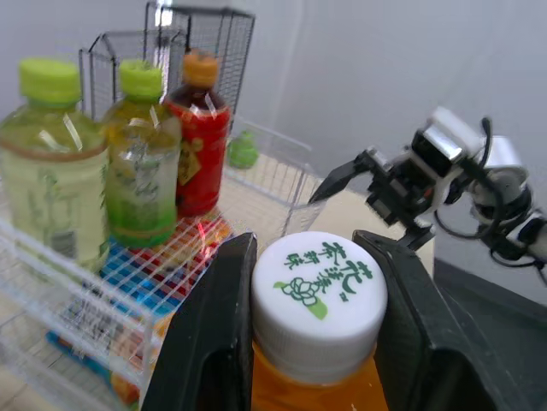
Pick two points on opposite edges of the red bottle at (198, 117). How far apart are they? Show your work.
Real span ~ 15.1 cm
Endpoints: (191, 52), (209, 210)
Span in the image = sqrt((209 - 191)**2 + (210 - 52)**2) = 159 px
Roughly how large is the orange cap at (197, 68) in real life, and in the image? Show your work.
Real span ~ 2.8 cm
Endpoints: (183, 68), (217, 68)
Span in the image = 217 - 183 = 34 px
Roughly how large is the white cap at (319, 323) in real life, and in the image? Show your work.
Real span ~ 3.4 cm
Endpoints: (319, 232), (319, 383)
Span in the image = 383 - 232 = 151 px
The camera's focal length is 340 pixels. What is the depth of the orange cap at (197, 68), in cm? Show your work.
Depth = focal length * real span / span in the image = 340 * 2.8 / 34 = 28.0 cm
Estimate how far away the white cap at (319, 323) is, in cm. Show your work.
Depth = focal length * real span / span in the image = 340 * 3.4 / 151 = 7.7 cm
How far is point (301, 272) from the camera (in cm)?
7.8
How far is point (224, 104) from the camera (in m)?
0.308
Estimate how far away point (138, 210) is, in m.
0.274
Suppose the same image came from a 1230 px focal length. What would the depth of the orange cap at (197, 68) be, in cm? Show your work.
Depth = focal length * real span / span in the image = 1230 * 2.8 / 34 = 101.3 cm
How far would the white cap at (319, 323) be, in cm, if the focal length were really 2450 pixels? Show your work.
Depth = focal length * real span / span in the image = 2450 * 3.4 / 151 = 55.2 cm
